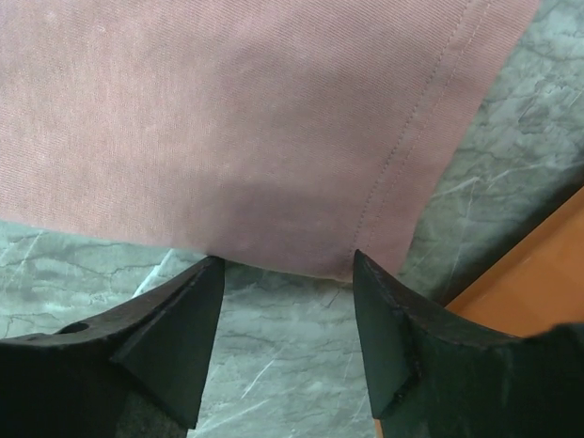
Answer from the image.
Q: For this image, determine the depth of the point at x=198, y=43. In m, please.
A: 0.112 metres
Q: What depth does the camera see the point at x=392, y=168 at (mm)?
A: 146 millimetres
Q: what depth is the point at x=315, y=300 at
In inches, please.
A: 6.8 inches
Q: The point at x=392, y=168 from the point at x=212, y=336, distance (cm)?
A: 9.3 centimetres
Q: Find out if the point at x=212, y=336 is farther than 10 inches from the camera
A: No
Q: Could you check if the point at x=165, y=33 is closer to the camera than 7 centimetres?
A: No
